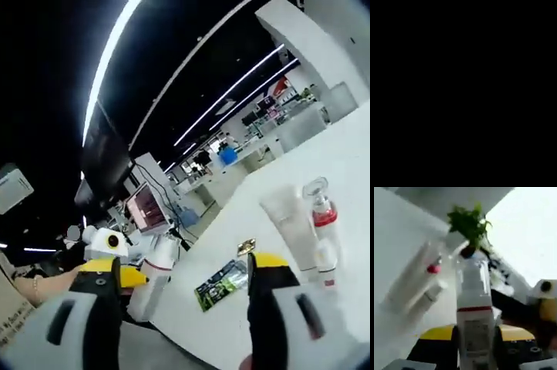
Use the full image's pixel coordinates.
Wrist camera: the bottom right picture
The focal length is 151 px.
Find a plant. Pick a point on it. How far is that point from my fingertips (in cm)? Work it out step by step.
Where the fingertips would meet: at (468, 319), depth ~ 12.4 cm
Plant: at (470, 225), depth ~ 104.8 cm
Ahead = object depth - fingertip depth = 104.8 - 12.4 = 92.4 cm
Right of the fingertips ~ -1.0 cm
Down from the fingertips ~ -30.4 cm
Straight-line distance = sqrt(ahead**2 + right**2 + down**2) = sqrt(92.4**2 + (-1.0)**2 + (-30.4)**2) = 97.3 cm
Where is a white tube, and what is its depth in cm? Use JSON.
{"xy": [431, 295], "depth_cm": 29.6}
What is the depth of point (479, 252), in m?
1.063
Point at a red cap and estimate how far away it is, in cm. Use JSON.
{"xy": [433, 269], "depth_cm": 31.0}
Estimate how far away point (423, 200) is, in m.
2.855
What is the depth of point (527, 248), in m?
2.291
